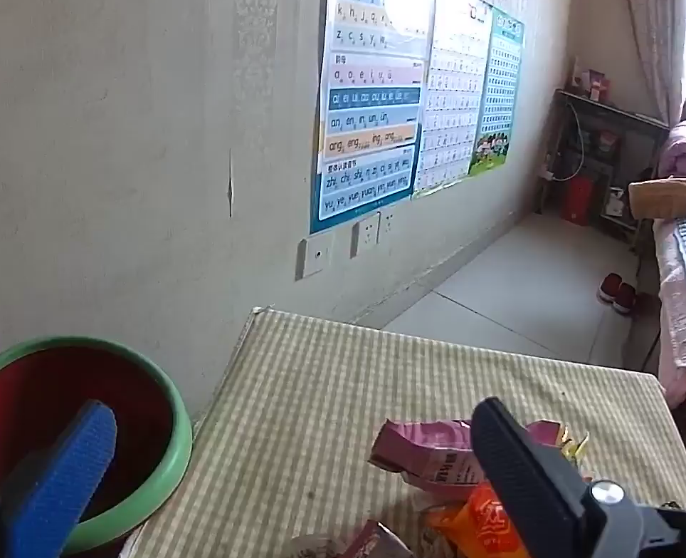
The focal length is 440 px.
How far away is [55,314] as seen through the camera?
49.3cm

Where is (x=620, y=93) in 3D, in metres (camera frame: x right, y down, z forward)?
(1.746, -1.118, 2.131)

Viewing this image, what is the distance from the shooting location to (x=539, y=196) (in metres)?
2.353

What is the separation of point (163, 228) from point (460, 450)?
50.6 cm

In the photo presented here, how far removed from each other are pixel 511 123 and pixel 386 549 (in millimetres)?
1716

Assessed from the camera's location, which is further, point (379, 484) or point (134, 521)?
point (379, 484)

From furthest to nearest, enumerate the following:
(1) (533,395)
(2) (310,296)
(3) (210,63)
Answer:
(2) (310,296) → (3) (210,63) → (1) (533,395)

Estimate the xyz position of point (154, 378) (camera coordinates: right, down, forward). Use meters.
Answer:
(-0.176, 0.094, 0.380)

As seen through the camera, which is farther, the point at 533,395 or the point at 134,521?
the point at 533,395

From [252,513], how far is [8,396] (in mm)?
293

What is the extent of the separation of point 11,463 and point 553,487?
1.709 feet

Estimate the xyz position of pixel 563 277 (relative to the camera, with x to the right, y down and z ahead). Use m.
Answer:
(0.961, -0.007, 1.731)

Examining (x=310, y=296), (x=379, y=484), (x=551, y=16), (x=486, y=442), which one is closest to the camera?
(x=486, y=442)

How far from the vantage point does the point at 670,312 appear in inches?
29.16

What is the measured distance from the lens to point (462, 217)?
150.2 centimetres

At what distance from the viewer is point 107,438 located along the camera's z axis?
92 millimetres

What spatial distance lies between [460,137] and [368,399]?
1057mm

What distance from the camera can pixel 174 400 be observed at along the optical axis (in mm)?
356

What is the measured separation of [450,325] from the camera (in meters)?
1.350

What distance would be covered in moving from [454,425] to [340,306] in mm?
800

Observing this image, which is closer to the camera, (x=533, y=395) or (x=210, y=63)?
(x=533, y=395)

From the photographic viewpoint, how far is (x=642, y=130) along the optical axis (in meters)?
2.065

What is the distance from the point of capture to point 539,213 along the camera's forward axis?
236.8cm
